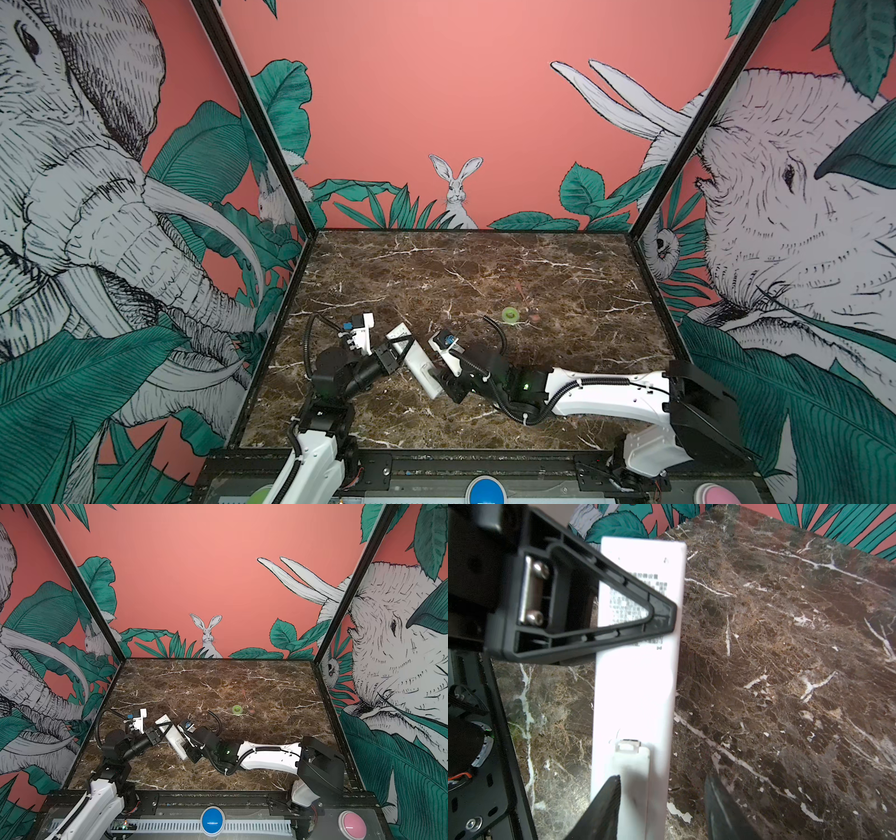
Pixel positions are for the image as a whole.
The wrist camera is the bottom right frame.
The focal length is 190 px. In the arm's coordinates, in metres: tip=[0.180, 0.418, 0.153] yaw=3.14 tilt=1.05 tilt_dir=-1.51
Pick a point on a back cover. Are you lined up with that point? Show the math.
Back cover: at (634, 774)
Where the gripper would land if lowered straight down: (662, 788)
Gap right in the image: about -0.014 m
Gap up in the image: about 0.006 m
Image right, in the arm's axes = (cos(yaw), sin(yaw)) = (cos(3.14), sin(3.14)) = (-1.000, 0.002)
Image up, in the arm's axes = (-sin(yaw), cos(yaw)) = (-0.002, -1.000)
Move = gap right * image right + gap up * image up = -0.014 * (-1.000, 0.002) + 0.006 * (-0.002, -1.000) = (0.014, -0.006) m
Target = tip + move = (0.180, 0.418) + (0.014, -0.006) = (0.194, 0.412) m
Distance to move = sqrt(0.014^2 + (-0.006)^2) = 0.015 m
Lined up (within 0.02 m)? 0.015 < 0.02, so yes
